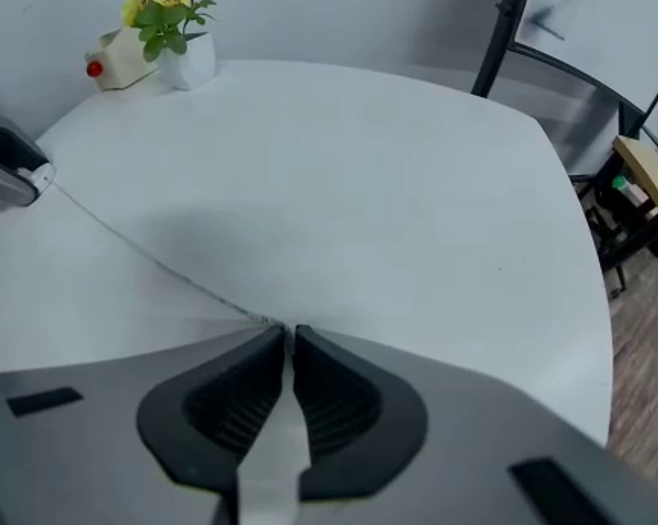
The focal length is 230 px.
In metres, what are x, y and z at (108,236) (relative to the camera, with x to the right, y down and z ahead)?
(-0.169, -0.012, 0.131)

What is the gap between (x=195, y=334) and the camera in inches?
4.52

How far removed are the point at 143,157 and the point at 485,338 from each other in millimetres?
314

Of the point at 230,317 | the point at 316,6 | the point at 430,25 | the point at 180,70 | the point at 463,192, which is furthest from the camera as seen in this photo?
the point at 430,25

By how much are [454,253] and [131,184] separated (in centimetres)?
26.6

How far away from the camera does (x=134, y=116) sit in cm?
20.0

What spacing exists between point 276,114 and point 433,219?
18.3 cm

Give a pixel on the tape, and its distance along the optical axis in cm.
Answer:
[146,251], 13.0 cm

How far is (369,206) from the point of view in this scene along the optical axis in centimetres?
15.9

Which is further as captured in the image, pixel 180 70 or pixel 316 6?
pixel 316 6

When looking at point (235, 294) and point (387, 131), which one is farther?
point (387, 131)

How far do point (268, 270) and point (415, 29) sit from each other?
2.567ft

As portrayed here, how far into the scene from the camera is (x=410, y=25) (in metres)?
0.429

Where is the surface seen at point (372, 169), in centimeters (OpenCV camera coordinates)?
(3.6, -7.3, 17.4)

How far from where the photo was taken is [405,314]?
130 mm

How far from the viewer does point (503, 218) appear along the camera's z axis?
16.4 cm

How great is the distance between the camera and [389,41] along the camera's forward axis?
0.471 metres

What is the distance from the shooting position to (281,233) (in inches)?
5.70
